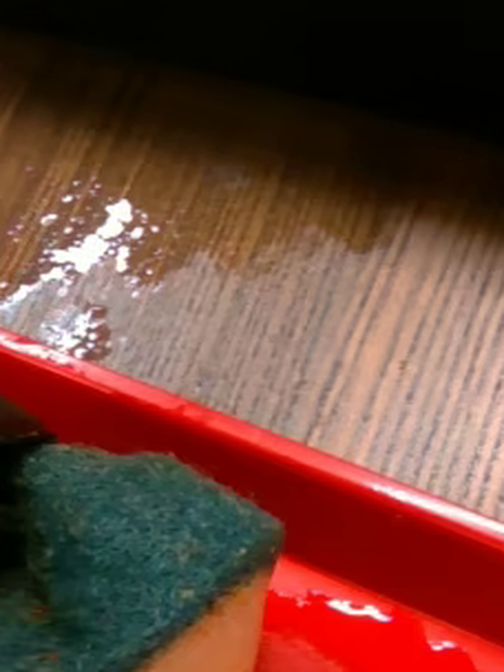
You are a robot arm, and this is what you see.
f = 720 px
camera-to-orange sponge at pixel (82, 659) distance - 0.07 m
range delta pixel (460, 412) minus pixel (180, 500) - 0.05 m
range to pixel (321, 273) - 0.15 m
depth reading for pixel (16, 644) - 0.07 m
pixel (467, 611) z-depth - 0.11 m
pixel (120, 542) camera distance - 0.07 m
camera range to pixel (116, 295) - 0.15 m
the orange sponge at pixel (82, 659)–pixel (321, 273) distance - 0.10 m
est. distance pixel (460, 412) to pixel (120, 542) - 0.08 m
